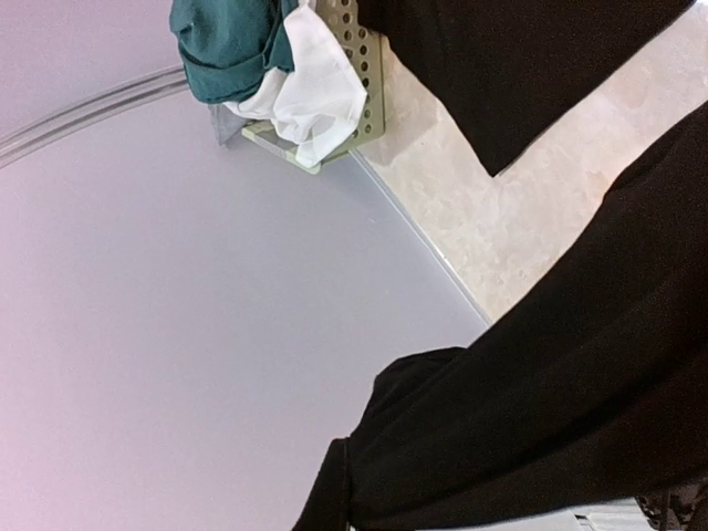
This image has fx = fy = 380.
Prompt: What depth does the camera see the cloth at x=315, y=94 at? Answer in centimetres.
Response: Roughly 25.2 cm.

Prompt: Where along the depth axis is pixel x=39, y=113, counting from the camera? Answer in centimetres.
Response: Pixel x=39, y=113 sits about 37.7 cm away.

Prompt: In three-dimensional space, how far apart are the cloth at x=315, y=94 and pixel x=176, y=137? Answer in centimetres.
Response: Looks like 29.4 cm.

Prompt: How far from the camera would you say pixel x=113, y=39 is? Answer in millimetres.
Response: Approximately 375 mm.

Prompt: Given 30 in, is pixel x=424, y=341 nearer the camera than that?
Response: Yes

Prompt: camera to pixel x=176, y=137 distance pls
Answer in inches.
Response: I'd estimate 17.8 in.

